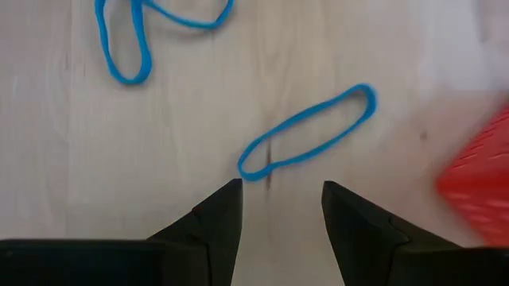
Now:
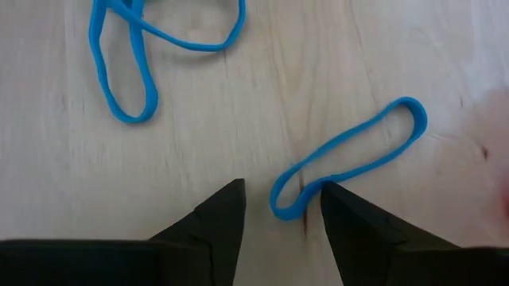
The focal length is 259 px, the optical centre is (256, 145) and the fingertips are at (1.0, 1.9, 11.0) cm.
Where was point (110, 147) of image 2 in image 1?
[106, 106]
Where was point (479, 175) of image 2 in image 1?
[416, 154]
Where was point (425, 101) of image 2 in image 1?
[378, 87]
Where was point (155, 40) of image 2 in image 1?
[153, 14]
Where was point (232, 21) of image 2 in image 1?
[223, 2]
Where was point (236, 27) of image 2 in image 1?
[226, 8]
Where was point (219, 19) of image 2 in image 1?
[211, 0]
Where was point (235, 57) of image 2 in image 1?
[223, 36]
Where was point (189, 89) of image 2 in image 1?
[180, 60]
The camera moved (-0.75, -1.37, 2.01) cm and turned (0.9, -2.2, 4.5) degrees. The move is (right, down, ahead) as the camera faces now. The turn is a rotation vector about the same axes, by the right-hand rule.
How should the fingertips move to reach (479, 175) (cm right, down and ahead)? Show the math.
Match in image 1: (416, 154)
Lens distortion: small
With the camera's turn undone = (416, 154) rotated by (-0.9, 2.2, -4.5) degrees = (431, 145)
Disparity in x = 431 − 479 = -48 px
Pixels from centre = 431 − 256 = 175 px
Depth = (focal length × move right − pixels from centre × move ahead) / disparity = (259 × (-0.75) − 175 × 2.01) / (-48) = (-194.25 − 351.75) / (-48) = -546 / (-48) = 11.4 cm
Right of the camera ≈ 10.0 cm
Down from the camera ≈ 1.3 cm
Offset = (right, down, depth) − fingertips = (10.0, 1.3, 11.4) − (1.0, 1.9, 11.0) = (9.0, -0.6, 0.4) cm
Would closing now pinch that exact spot? no
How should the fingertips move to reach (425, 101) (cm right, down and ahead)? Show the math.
Match in image 1: (378, 87)
Lens distortion: small
With the camera's turn undone = (378, 87) rotated by (-0.9, 2.2, -4.5) degrees = (385, 80)
Disparity in x = 385 − 425 = -40 px
Pixels from centre = 385 − 256 = 129 px
Depth = (focal length × move right − pixels from centre × move ahead) / disparity = (259 × (-0.75) − 129 × 2.01) / (-40) = (-194.25 − 259.29) / (-40) = -453.54 / (-40) = 11.3 cm
Right of the camera = (x − centre x) × depth / focal length = (425 − 256) × 11.3 / 259 = 7.4 cm
Down from the camera = (y − centre y) × depth / focal length = (101 − 145) × 11.3 / 259 = -1.9 cm
Offset = (right, down, depth) − fingertips = (7.4, -1.9, 11.3) − (1.0, 1.9, 11.0) = (6.4, -3.8, 0.3) cm
Would closing now pinch that exact spot? no
